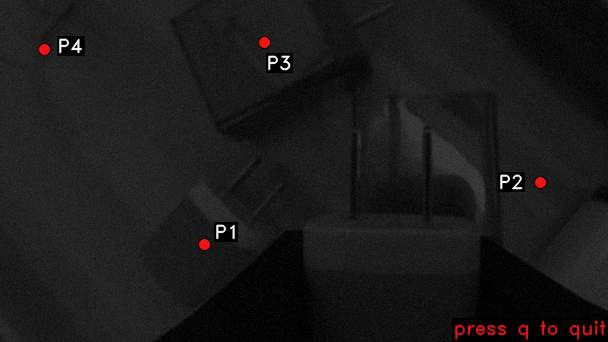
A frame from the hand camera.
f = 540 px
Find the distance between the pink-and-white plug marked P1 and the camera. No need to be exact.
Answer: Its depth is about 173 millimetres.
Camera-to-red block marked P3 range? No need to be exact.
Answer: It's roughly 174 millimetres from the lens.
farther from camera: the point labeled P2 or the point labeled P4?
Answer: the point labeled P4
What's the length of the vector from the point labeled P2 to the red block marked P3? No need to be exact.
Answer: Approximately 104 millimetres.
